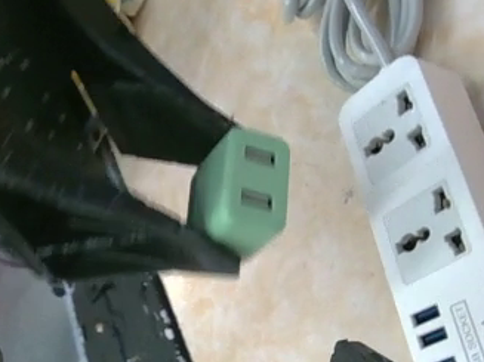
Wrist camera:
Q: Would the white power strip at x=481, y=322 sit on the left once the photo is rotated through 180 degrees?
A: Yes.
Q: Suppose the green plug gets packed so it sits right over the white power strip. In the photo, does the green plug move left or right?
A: Right.
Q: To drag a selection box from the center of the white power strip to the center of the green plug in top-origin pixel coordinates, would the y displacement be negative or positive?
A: Negative.
